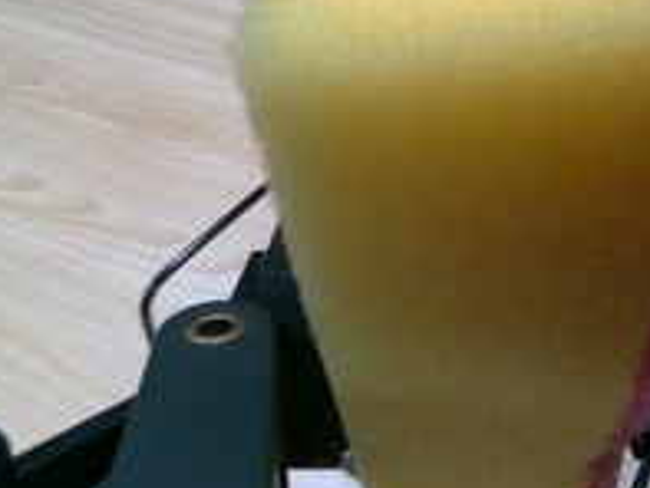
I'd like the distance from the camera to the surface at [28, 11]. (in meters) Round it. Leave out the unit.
0.47
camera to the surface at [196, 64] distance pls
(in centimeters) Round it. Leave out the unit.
41
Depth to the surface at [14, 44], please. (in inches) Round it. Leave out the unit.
17
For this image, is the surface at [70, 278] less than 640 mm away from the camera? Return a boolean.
True
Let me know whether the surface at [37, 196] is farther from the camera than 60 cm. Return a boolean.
False
